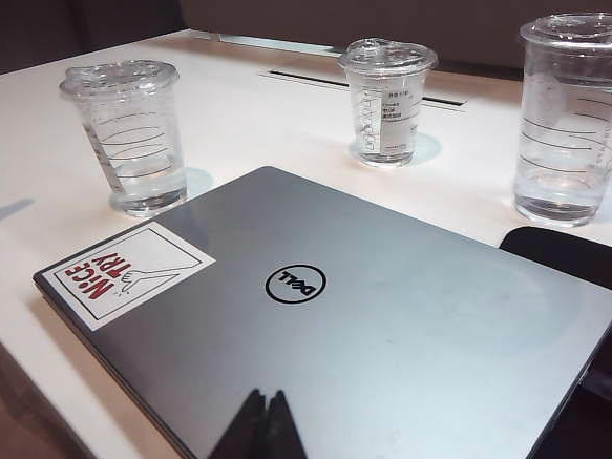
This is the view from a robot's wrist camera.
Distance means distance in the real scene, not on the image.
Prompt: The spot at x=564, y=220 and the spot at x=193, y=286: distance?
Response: 28.8 cm

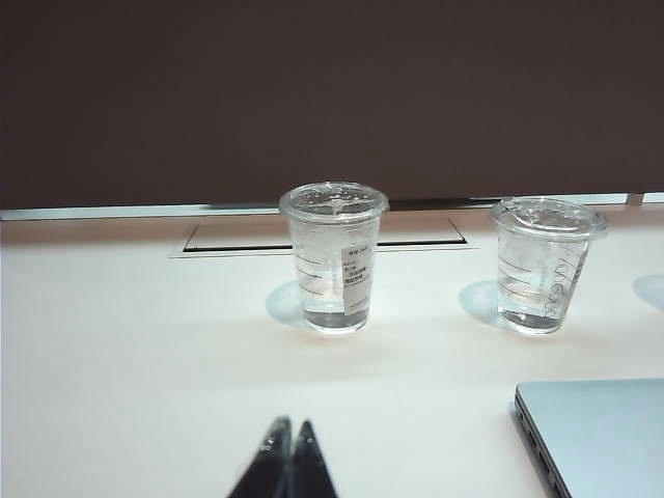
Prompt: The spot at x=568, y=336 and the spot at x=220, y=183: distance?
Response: 52.2 cm

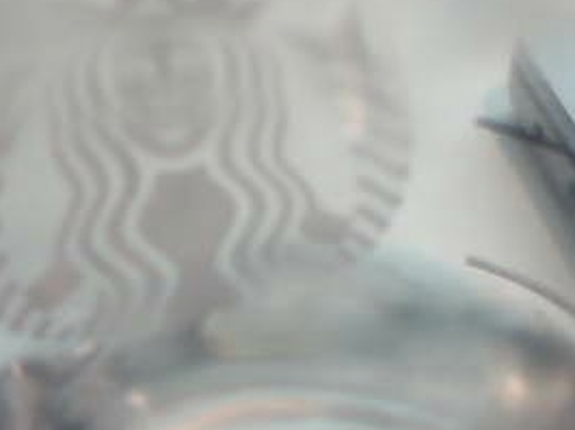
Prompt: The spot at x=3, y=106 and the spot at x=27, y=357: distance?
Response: 6.6 cm

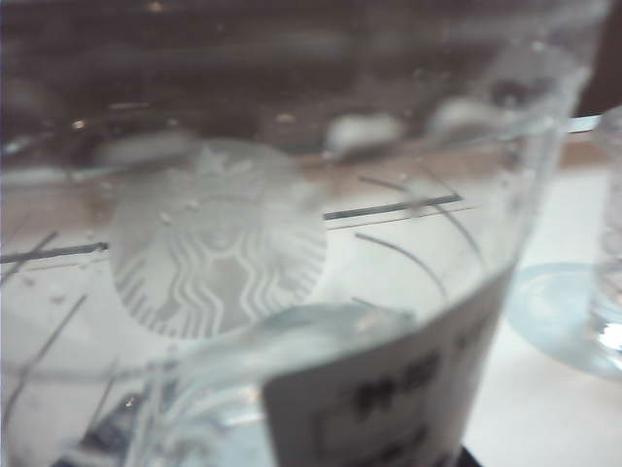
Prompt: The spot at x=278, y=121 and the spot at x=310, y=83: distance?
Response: 5.9 cm

